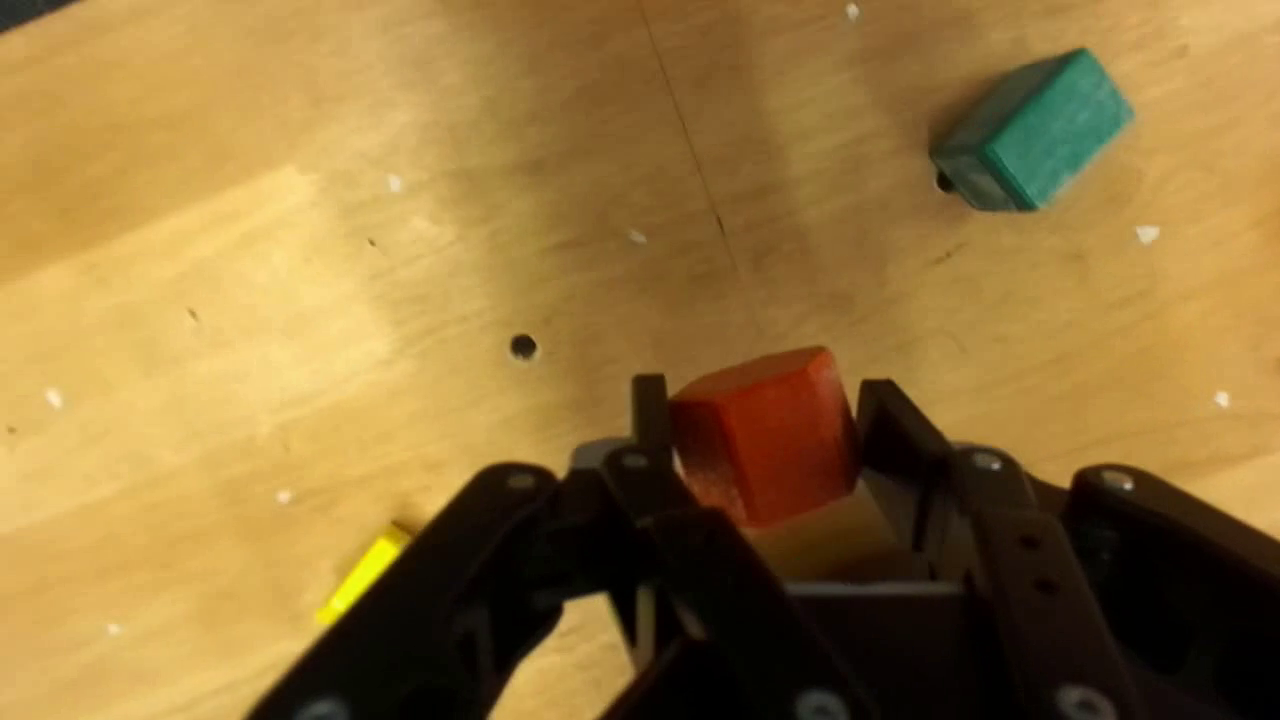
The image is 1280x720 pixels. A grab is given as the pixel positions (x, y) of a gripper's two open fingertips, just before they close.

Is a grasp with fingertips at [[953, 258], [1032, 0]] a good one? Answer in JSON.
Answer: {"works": true}

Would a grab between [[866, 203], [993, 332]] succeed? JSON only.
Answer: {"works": false, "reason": "misses"}

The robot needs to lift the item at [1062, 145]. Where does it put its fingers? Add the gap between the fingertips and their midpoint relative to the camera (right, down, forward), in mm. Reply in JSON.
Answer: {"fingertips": [[939, 75], [1071, 207]], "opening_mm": 65, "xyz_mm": [120, -74, 243]}

